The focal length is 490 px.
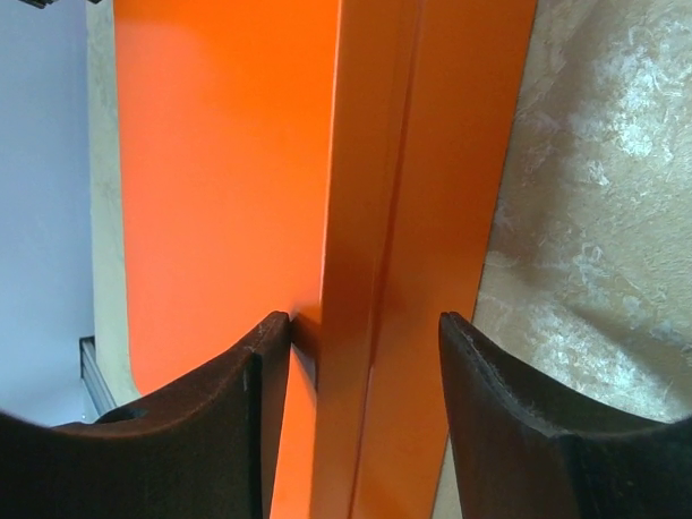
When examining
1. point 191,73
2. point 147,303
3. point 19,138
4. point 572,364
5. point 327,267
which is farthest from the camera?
point 19,138

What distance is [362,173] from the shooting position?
12.4 cm

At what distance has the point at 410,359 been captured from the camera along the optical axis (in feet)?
0.521

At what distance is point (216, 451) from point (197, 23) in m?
0.149

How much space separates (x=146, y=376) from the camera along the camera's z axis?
11.01 inches

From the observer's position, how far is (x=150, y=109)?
0.223 m

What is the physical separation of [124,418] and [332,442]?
0.284 ft

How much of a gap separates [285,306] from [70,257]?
64.2 cm

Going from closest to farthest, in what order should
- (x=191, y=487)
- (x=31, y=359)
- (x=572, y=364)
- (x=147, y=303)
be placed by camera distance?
(x=191, y=487), (x=572, y=364), (x=147, y=303), (x=31, y=359)

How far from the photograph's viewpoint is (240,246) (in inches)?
6.46

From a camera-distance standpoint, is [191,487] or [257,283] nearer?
[191,487]

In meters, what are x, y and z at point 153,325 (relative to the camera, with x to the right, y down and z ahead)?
(-0.099, 0.034, 0.257)

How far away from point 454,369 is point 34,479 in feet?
0.308

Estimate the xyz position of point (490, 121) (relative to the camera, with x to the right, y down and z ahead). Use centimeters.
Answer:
(4.4, -4.2, 14.8)

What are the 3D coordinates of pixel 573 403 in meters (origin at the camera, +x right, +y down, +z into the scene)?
(0.036, 0.023, 0.075)

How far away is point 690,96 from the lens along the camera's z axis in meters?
0.119

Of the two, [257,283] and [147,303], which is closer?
[257,283]

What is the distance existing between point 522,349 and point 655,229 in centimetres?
5.9

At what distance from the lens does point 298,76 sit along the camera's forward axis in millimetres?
123

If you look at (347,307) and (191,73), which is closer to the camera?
(347,307)

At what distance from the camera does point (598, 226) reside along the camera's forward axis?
0.140 m

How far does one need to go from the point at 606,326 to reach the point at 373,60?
0.332 ft

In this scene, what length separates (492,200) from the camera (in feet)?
0.529
